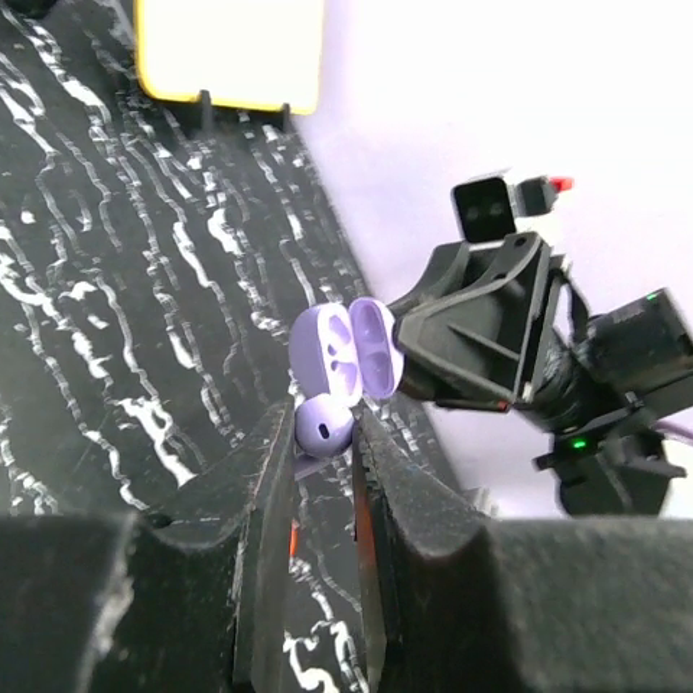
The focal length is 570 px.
- Quick check: width of the lilac charging case located at (345,357)? (in inches)
- Around 1.9 inches.
- What's the straight distance from the purple earbud located at (322,419) over to the lilac charging case located at (345,357)? (in inches)
- Around 4.7 inches.
